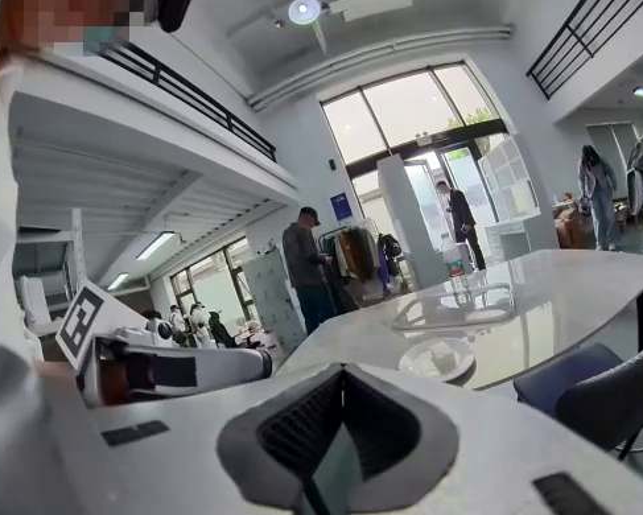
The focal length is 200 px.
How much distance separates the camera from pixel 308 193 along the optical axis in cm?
379.8

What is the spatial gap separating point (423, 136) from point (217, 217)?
4428mm

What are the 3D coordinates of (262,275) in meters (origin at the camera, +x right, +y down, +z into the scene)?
(-1.114, 0.328, 3.675)

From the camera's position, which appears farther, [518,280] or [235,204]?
[235,204]

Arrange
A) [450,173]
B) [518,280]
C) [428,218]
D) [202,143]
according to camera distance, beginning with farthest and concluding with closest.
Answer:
[450,173] > [428,218] > [202,143] > [518,280]

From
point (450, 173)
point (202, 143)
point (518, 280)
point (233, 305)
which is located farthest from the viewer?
point (233, 305)

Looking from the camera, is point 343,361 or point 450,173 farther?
point 450,173

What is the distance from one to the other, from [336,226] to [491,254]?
284.8cm

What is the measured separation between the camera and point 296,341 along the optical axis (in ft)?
11.45

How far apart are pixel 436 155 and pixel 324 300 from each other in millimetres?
3568

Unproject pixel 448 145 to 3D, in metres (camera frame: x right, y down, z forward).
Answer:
(2.417, -2.221, 3.144)

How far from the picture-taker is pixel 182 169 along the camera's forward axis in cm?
210.1

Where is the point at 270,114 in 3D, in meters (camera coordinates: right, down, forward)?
(-1.228, -3.243, 3.970)

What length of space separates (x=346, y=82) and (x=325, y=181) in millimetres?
2309

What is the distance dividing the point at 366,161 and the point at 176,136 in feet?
10.67

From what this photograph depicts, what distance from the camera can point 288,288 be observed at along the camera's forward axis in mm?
3486

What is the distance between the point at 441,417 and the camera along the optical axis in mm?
44

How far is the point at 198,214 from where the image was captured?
339.6 cm

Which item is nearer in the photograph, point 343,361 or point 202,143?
point 343,361

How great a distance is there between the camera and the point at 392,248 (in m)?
3.13

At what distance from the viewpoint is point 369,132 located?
11.981ft

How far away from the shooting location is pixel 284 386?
7.4 cm

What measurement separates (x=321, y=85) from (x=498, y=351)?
16.712 feet
